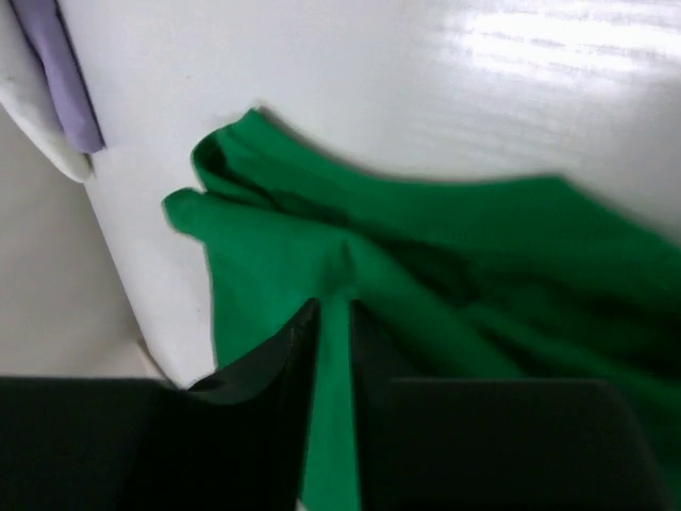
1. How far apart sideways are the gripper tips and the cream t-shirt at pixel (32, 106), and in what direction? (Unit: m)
left by 0.288 metres
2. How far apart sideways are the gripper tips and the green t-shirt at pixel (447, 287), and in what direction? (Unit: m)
right by 0.036 metres
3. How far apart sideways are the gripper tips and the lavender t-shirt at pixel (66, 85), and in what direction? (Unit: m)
left by 0.241 metres
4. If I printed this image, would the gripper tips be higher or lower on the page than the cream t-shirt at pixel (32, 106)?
lower
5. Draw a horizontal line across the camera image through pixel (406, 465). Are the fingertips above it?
yes
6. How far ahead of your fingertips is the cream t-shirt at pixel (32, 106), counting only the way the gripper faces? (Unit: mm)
264 millimetres
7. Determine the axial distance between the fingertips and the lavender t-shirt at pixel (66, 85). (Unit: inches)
10.1 inches
